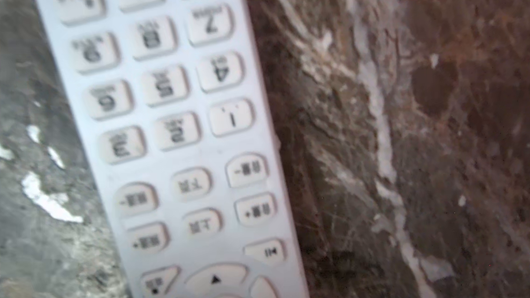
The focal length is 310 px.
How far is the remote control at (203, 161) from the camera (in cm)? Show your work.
Actual size ~ 5.0 cm
Edges: (97, 185), (278, 145)
Size in the image = sqrt((278 - 97)**2 + (185 - 145)**2) = 185 px
Depth = focal length * actual size / size in the image = 310 * 5.0 / 185 = 8.4 cm
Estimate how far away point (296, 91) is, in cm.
10.1
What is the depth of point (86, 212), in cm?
10.1
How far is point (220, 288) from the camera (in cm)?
9.1
